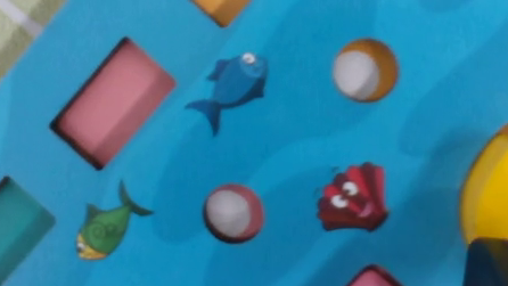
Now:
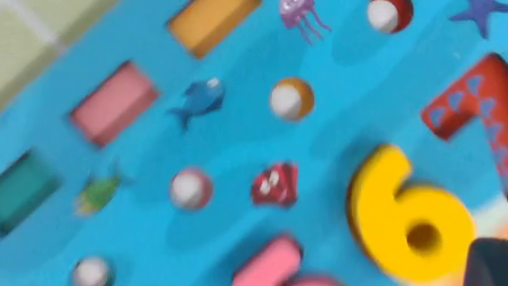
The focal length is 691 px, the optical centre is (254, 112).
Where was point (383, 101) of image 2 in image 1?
[503, 60]
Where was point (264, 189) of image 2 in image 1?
[338, 205]
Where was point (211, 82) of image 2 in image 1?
[246, 58]
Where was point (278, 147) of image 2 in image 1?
[352, 143]
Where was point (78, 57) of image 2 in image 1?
[55, 42]
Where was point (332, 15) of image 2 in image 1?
out of view
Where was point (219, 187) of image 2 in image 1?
[272, 207]
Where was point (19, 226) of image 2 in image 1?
[5, 283]
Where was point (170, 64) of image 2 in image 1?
[184, 38]
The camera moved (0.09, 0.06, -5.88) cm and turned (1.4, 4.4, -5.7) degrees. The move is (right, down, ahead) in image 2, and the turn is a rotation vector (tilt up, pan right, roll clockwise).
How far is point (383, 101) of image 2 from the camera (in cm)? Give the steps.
In image 1: (503, 60)
Lens distortion: small
Corrected for the turn = (503, 60) rotated by (-1.4, -4.4, 5.7) degrees = (447, 100)
Shift in x = 447 - 383 = 64 px
Pixels from centre = 447 - 254 = 193 px
Depth = (focal length * move right - pixels from centre * move ahead) / shift = (691 * 0.09 - 193 * (-5.88)) / 64 = (62.19 - (-1134.84)) / 64 = 1197.03 / 64 = 18.7 cm
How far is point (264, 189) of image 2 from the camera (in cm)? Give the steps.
In image 1: (338, 205)
Lens distortion: small
Corrected for the turn = (338, 205) rotated by (-1.4, -4.4, 5.7) degrees = (274, 227)
Shift in y = 227 - 189 = 38 px
Pixels from centre = 227 - 112 = 115 px
Depth = (focal length * move down - pixels from centre * move ahead) / shift = (691 * 0.06 - 115 * (-5.88)) / 38 = (41.46 - (-676.2)) / 38 = 717.66 / 38 = 18.9 cm
